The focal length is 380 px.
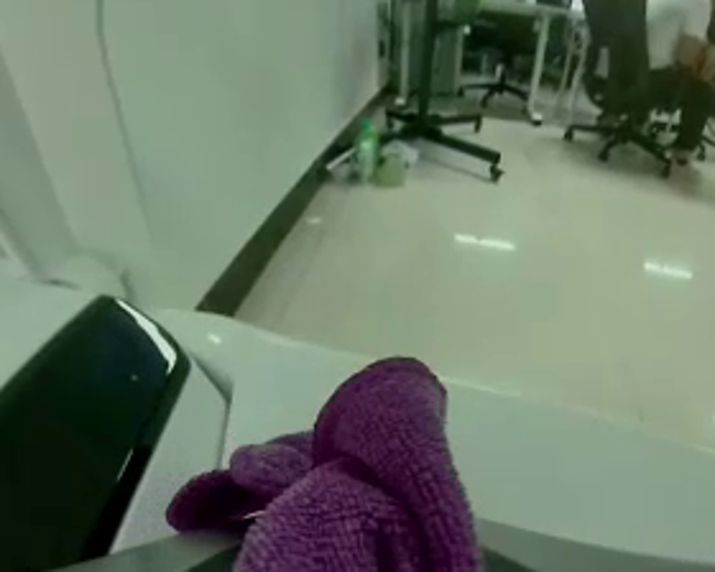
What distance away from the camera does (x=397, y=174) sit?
147.0 centimetres

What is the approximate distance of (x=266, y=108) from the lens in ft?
3.10

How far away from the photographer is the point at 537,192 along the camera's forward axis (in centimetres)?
145.9

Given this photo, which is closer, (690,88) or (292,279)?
(292,279)

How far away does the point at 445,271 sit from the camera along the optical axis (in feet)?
3.44

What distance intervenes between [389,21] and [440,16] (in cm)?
102.0

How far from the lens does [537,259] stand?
1.10 metres

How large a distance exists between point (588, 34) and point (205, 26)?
196.8cm

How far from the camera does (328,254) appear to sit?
1.12m

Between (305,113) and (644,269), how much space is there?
1.21m

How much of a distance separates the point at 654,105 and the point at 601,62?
35.4cm

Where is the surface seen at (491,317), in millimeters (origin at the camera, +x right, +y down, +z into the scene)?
(327, 76, 908)

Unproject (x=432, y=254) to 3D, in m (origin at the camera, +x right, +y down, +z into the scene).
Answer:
(0.221, -0.095, 1.121)

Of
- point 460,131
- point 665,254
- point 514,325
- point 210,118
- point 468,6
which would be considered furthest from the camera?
point 460,131

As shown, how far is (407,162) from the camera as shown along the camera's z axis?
157.5 cm

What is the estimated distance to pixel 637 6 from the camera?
1387 mm

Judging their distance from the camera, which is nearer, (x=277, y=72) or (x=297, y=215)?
(x=277, y=72)
